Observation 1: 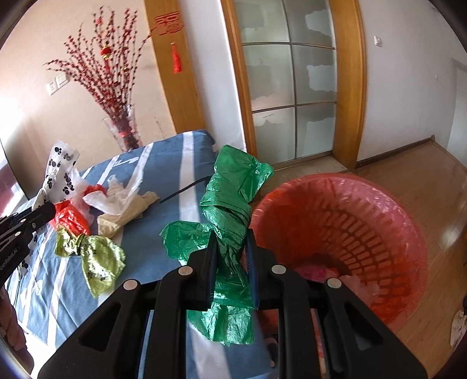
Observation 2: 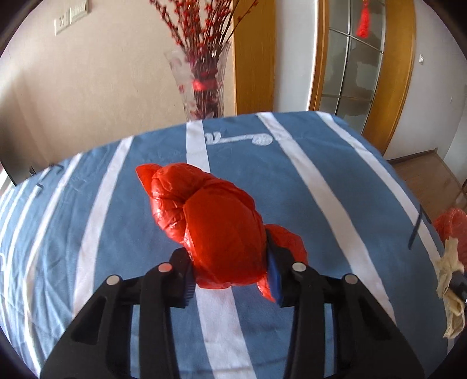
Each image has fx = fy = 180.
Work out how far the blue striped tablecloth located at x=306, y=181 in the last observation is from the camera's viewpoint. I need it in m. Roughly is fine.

Maybe 0.19m.

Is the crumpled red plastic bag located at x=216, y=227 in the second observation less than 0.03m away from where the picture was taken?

nope

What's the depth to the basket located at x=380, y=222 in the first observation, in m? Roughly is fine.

Looks like 0.24m.

